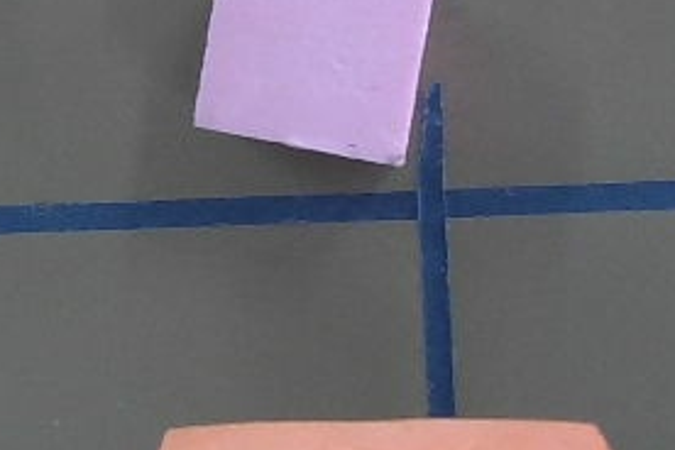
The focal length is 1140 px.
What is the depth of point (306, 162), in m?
0.388
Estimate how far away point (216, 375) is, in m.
0.392
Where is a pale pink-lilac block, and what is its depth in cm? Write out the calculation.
Location: (316, 45)
Opposite edges: (208, 27), (418, 62)
Size in the image = sqrt((418 - 208)**2 + (62 - 27)**2) = 213 px
Real size ~ 6.2 cm
Depth = focal length * real size / size in the image = 1140 * 6.2 / 213 = 33.2 cm
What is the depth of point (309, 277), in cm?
38.9
